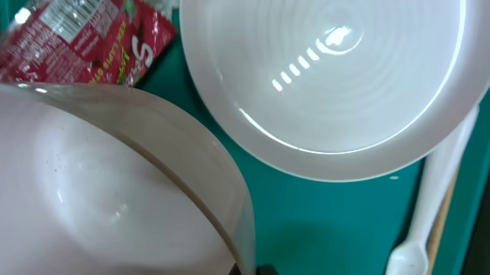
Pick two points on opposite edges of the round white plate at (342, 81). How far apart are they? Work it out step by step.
True size ~ 16.7 cm
Edge pixels: (198, 90), (485, 90)
Apparent size = 485 - 198 = 287 px
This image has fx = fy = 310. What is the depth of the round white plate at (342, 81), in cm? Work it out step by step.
Depth = focal length * true size / apparent size = 310 * 16.7 / 287 = 18.0 cm
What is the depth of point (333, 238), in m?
0.220
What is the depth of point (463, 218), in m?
0.210
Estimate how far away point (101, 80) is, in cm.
16.0
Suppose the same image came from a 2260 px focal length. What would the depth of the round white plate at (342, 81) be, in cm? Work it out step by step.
Depth = focal length * true size / apparent size = 2260 * 16.7 / 287 = 131.5 cm
